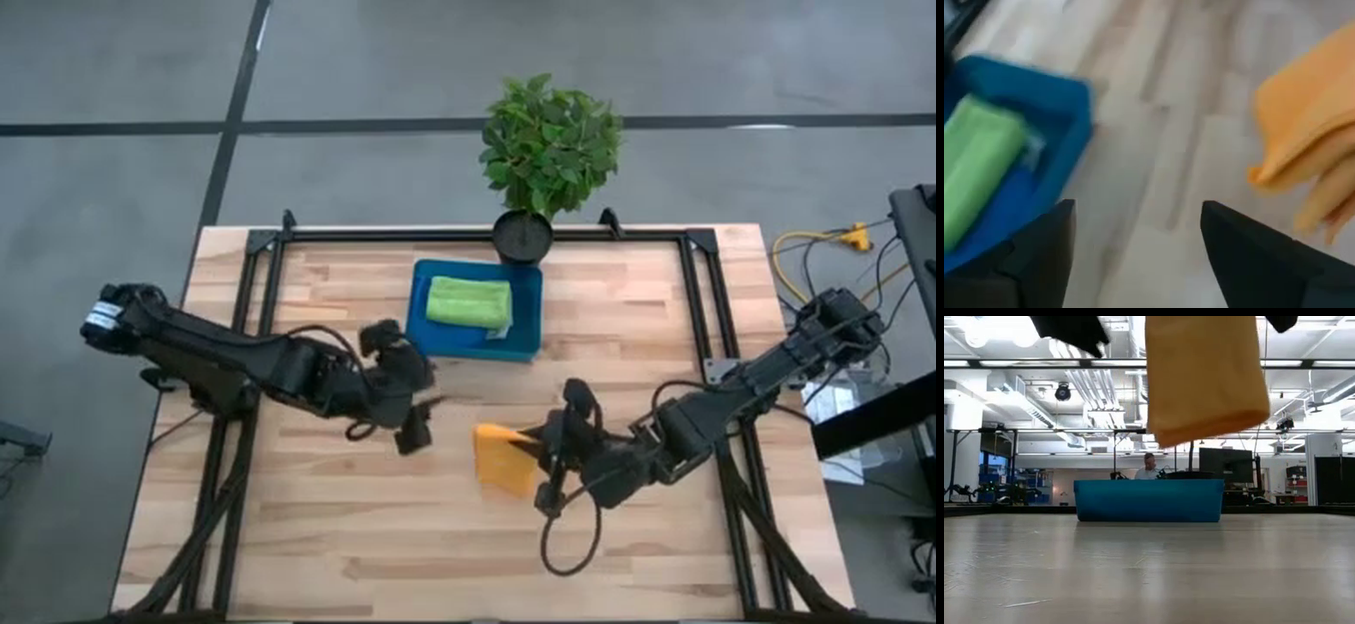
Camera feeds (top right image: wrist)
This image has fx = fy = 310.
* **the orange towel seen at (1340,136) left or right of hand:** right
